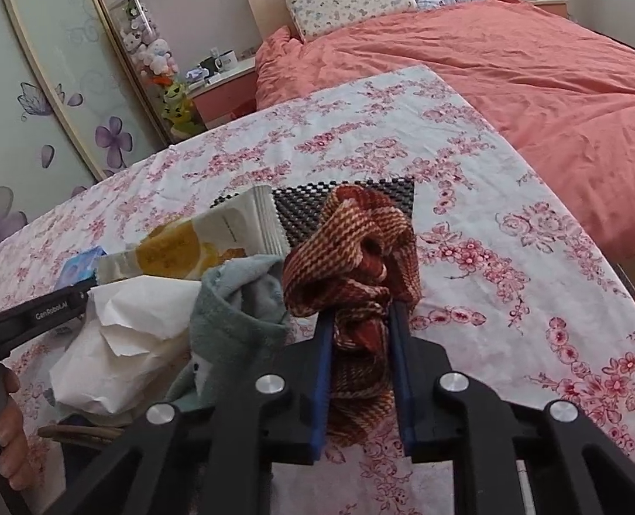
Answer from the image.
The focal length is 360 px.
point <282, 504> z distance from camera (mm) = 121
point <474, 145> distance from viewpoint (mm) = 231
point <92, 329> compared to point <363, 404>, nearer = point <363, 404>
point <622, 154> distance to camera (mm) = 472
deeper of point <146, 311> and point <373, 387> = point <146, 311>
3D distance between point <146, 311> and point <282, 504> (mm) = 107
